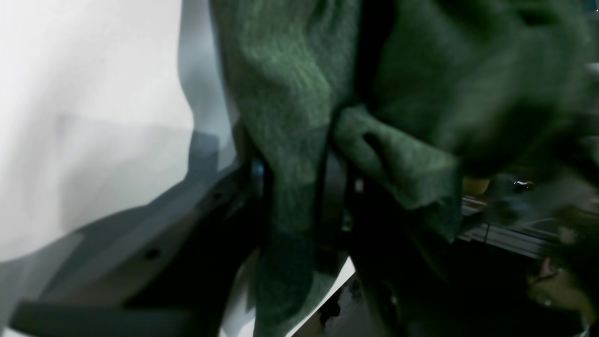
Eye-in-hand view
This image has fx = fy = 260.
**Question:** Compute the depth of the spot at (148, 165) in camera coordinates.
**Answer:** 7.9 centimetres

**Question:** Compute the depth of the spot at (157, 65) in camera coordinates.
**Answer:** 7.5 centimetres

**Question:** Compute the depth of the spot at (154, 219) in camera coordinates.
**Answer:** 8.2 centimetres

